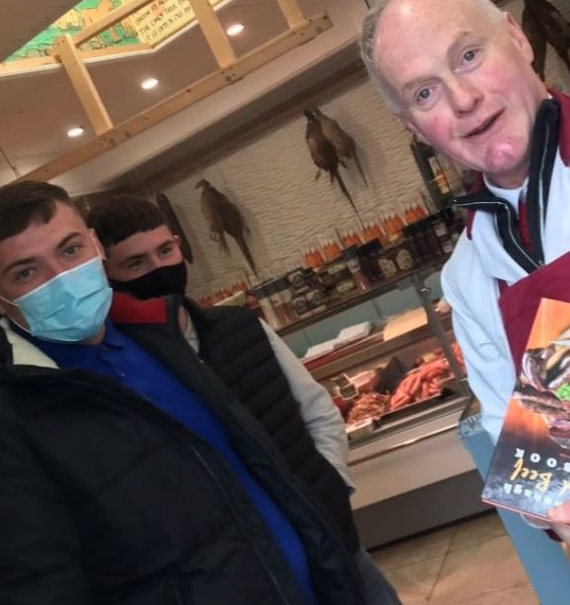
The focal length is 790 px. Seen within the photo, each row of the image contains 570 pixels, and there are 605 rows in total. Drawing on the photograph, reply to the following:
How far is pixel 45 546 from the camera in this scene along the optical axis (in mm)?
1519

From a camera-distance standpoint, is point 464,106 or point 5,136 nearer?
point 464,106

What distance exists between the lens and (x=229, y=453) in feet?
6.07

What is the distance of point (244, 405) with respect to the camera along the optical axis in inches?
80.4

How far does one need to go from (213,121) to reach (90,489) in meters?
5.63

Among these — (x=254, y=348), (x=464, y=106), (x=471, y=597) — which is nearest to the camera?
(x=464, y=106)

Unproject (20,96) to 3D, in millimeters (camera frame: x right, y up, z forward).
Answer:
(-1680, 1309, 5073)

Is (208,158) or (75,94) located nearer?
(75,94)

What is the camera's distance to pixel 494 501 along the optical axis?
40.3 inches

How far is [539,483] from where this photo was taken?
1.00m

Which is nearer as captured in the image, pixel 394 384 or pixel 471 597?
pixel 471 597

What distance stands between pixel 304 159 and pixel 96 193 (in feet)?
6.74

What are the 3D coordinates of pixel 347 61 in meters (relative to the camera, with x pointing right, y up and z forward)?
(0.51, 1.98, 6.50)

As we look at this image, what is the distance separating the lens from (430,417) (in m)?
4.29

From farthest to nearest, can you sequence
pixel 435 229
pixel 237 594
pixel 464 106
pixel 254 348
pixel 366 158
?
pixel 366 158
pixel 435 229
pixel 254 348
pixel 237 594
pixel 464 106

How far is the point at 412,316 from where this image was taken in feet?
15.2

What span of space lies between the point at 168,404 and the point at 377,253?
122 inches

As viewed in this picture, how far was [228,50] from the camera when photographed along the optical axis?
13.9 ft

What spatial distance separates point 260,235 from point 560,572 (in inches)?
221

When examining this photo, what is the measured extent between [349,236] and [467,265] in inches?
208

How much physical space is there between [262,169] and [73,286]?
5.34 metres

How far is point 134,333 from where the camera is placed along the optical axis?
1.97m

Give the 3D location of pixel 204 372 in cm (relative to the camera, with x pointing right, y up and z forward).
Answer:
(-19, -17, 189)
